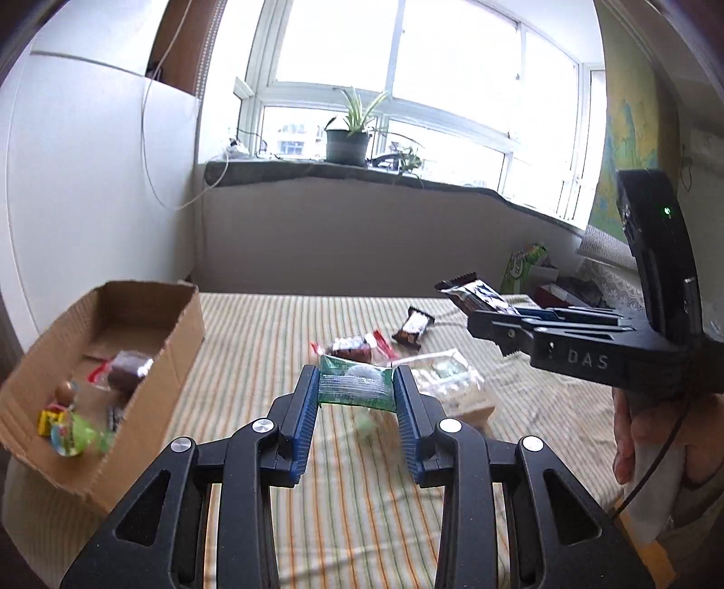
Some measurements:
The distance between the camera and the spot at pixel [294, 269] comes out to 32.3 in.
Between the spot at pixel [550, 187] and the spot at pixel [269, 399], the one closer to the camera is the spot at pixel [269, 399].
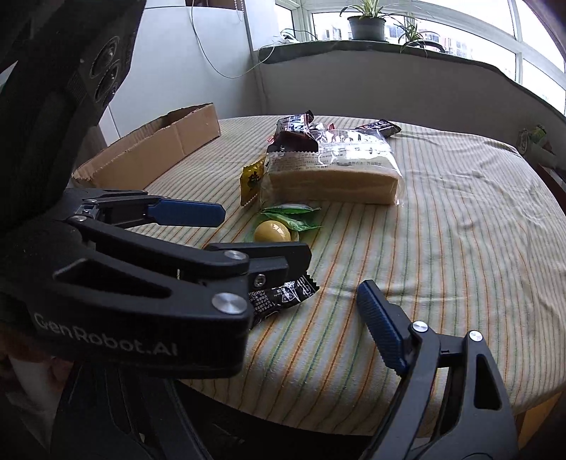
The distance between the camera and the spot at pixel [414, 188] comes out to 7.1 in.
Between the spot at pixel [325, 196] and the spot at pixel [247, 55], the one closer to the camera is the spot at pixel [325, 196].
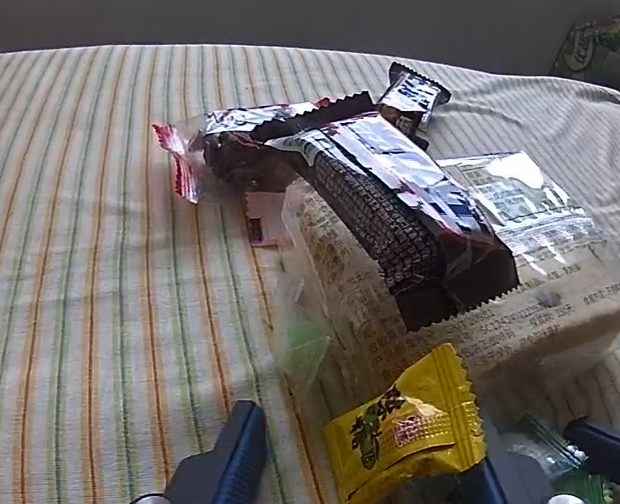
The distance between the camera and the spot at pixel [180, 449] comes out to 4.5 in.
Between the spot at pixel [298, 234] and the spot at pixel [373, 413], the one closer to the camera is the spot at pixel [373, 413].
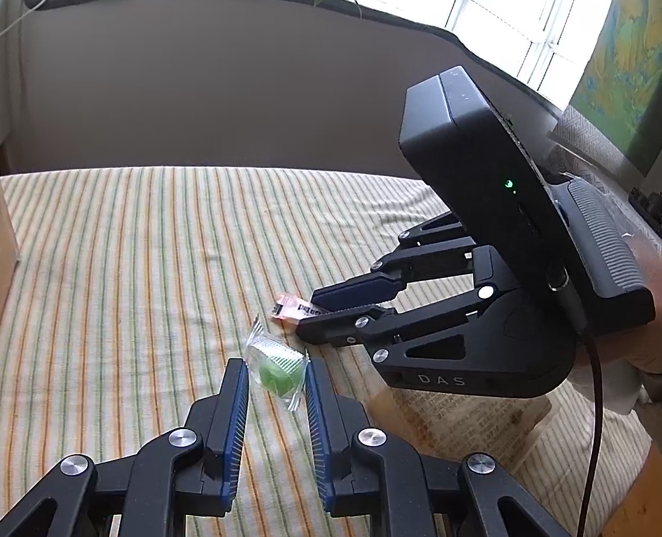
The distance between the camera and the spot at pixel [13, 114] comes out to 17.4 in.
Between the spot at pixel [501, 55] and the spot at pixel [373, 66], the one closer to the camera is the spot at pixel [373, 66].
